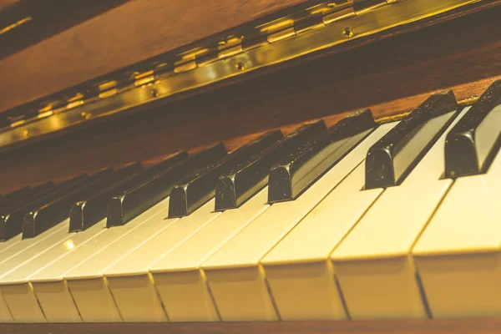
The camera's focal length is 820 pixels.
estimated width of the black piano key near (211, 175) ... 0.5 in
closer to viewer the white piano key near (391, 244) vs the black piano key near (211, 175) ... The white piano key
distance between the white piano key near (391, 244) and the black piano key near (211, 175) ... 5.6 in
